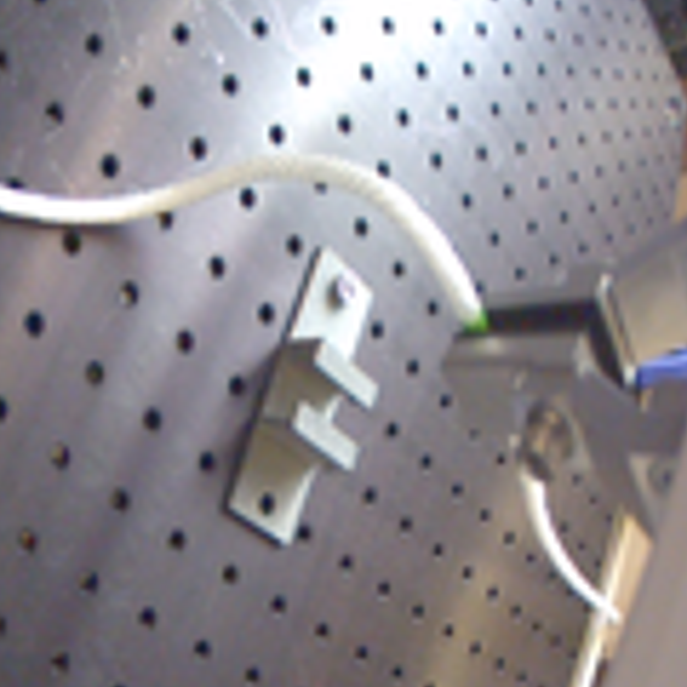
depth from camera for pixel column 472, row 626
(in centimetres) Reply in plain English.
Somewhere near 29.7 cm.
depth from camera for pixel column 145, row 432
(in centimetres) Reply in plain English.
Close to 20.3 cm.
For this image, determine the depth of pixel column 294, row 289. (in centimetres) Reply in plain English.
Maybe 23.8 cm.
Now determine: pixel column 123, row 552 or pixel column 323, row 649, which is farther from the camera? Reply in plain English.
Pixel column 323, row 649 lies farther out.
